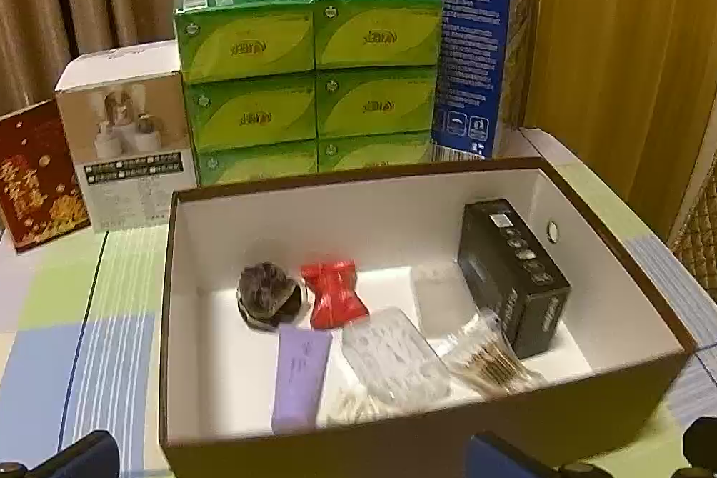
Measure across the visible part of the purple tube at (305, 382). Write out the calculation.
Actual span ≈ 3.7 cm
Opposite edges: (275, 378), (323, 385)
Span in pixels = sqrt((323 - 275)^2 + (385 - 378)^2) = 49 px
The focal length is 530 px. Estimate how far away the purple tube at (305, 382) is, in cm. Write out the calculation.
Distance = focal length * actual span / span in pixels = 530 * 3.7 / 49 = 40.0 cm
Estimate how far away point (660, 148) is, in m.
0.82
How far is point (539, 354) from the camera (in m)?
0.42
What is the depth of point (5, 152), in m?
0.48
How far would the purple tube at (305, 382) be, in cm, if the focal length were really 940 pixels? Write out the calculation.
Distance = focal length * actual span / span in pixels = 940 * 3.7 / 49 = 71.0 cm
